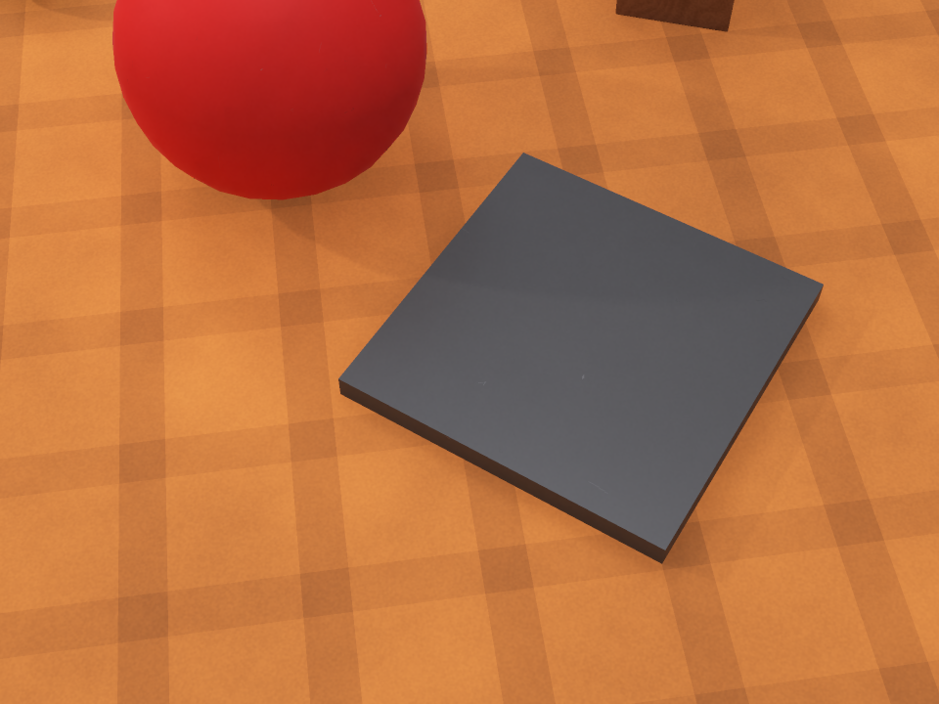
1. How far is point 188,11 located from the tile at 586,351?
4.6in
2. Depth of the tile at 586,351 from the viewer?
12.3in
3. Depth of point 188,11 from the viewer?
11.7in
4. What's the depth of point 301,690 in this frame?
10.7in
